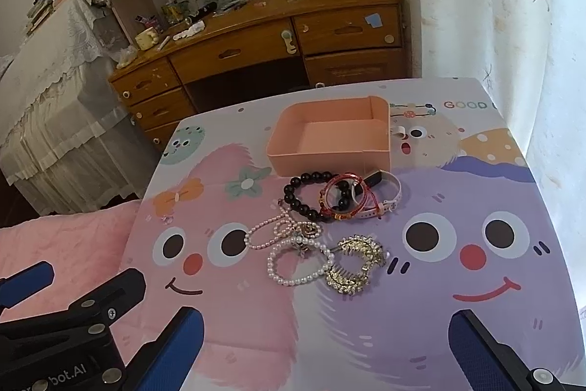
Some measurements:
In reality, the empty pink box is 18.7 cm wide.
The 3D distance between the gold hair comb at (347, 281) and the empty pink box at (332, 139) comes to 24.6 cm.
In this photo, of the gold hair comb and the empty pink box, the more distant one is the empty pink box.
